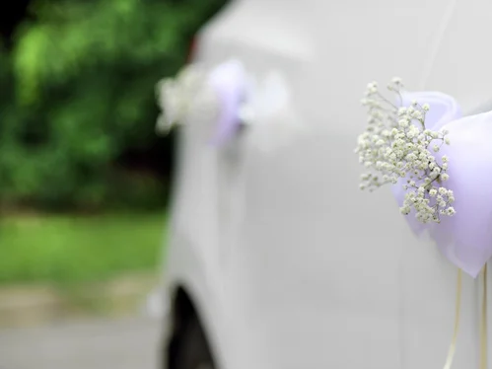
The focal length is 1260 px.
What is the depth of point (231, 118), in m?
1.735
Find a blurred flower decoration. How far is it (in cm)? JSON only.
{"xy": [219, 99], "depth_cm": 177.3}
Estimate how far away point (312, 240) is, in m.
1.422
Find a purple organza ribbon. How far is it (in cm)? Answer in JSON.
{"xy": [475, 180], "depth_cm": 108.2}
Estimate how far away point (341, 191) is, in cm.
134.6
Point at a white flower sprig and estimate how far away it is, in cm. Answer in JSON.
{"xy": [405, 154], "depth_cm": 110.8}
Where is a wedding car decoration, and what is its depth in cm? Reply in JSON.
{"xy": [447, 168], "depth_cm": 110.1}
